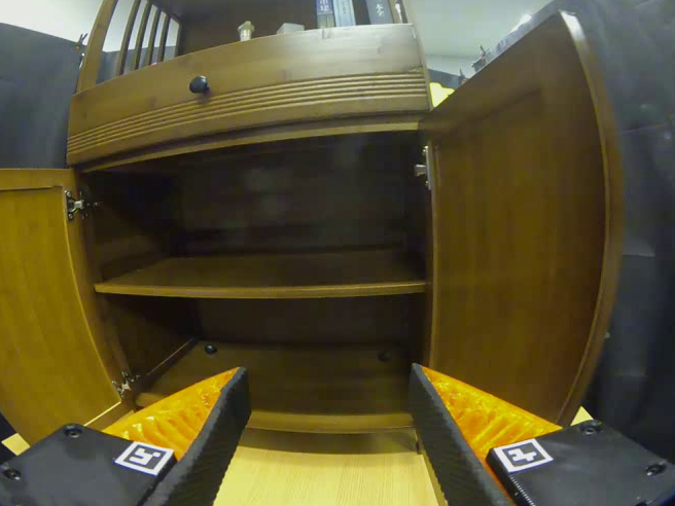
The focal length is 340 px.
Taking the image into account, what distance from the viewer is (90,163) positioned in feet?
1.271

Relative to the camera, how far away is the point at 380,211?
72.0 centimetres

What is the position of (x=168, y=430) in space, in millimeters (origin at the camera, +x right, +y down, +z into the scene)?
(-58, 71, 87)

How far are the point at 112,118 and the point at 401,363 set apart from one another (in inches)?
29.77

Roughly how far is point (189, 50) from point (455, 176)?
2.764ft

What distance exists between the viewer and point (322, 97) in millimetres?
348

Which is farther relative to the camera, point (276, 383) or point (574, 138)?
point (276, 383)

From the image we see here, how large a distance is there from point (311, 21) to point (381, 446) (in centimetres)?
109.2

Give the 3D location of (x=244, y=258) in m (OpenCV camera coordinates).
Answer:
(-0.181, 0.014, 0.625)

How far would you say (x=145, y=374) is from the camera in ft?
1.849

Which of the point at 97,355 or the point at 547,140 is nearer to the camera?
the point at 547,140

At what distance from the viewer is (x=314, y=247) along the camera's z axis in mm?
742

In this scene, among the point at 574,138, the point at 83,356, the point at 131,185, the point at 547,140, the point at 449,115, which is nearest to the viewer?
the point at 574,138

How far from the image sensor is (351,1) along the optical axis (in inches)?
16.59

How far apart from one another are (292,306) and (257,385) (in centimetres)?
24.6

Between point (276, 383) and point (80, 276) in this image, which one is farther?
point (276, 383)

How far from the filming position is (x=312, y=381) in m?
0.628

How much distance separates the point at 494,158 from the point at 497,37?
1716 millimetres

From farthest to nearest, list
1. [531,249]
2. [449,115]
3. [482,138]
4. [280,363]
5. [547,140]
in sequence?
[280,363] > [449,115] > [482,138] > [531,249] > [547,140]

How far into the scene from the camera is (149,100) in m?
0.357

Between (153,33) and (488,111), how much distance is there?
82.8 cm

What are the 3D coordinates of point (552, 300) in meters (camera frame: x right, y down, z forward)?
(0.110, 0.029, 0.141)

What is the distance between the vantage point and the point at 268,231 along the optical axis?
2.467ft
